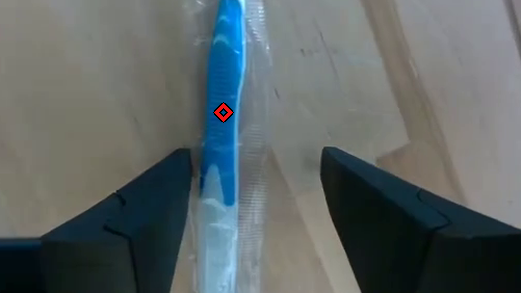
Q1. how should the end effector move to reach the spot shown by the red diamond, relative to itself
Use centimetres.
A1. Left by 1 centimetre, up by 2 centimetres, back by 1 centimetre

